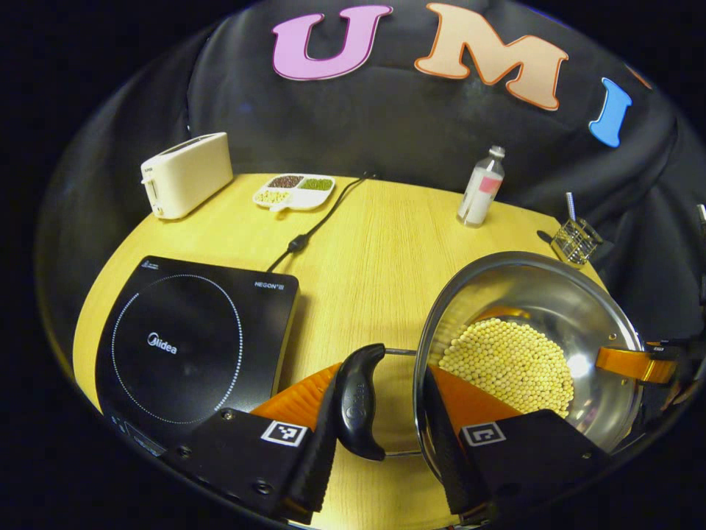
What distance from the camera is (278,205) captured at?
0.410 meters

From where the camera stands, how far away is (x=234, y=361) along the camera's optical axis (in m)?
0.164

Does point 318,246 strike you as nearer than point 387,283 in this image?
No

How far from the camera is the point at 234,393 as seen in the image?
0.143m

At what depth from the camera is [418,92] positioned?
35.7cm

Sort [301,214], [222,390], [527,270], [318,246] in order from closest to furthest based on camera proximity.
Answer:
[222,390]
[527,270]
[318,246]
[301,214]

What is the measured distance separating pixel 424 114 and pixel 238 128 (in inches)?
20.13

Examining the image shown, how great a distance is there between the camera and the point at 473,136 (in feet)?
1.315

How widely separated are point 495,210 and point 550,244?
0.534 feet

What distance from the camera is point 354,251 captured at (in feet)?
1.139

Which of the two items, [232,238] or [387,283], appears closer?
[387,283]

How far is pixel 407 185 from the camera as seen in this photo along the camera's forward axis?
1.717ft

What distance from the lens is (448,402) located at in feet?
0.266

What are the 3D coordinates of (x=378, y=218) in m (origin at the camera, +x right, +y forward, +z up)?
(0.044, 0.412, 0.094)

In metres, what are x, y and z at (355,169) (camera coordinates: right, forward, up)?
(0.000, 0.560, 0.277)

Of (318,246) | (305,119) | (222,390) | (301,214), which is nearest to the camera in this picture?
(222,390)

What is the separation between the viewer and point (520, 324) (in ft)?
0.609

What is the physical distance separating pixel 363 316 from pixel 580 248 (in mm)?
446

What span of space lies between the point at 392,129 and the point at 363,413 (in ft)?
1.864

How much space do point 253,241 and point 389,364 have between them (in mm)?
291

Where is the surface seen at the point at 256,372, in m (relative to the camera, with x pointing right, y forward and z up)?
(-0.081, 0.160, -0.096)

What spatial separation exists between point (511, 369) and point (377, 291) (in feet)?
0.618

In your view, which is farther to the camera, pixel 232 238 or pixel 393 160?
pixel 393 160
